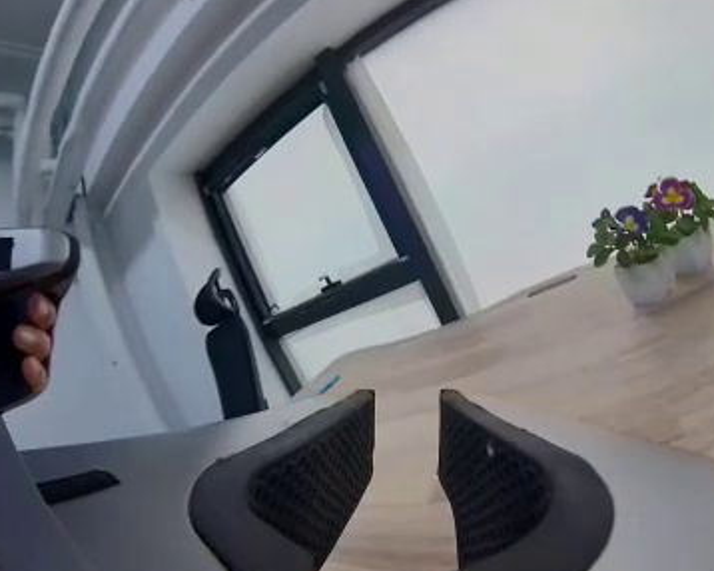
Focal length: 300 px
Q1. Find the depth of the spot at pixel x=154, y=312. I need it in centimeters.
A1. 150.5 cm

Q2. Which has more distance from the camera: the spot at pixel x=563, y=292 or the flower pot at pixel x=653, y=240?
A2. the spot at pixel x=563, y=292

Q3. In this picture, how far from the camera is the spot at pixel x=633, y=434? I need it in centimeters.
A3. 18.6 cm

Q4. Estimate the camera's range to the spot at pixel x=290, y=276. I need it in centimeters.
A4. 142.3 cm

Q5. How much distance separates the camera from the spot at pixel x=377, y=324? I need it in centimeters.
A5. 125.9 cm

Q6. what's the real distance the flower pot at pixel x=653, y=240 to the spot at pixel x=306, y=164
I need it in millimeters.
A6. 1199 mm

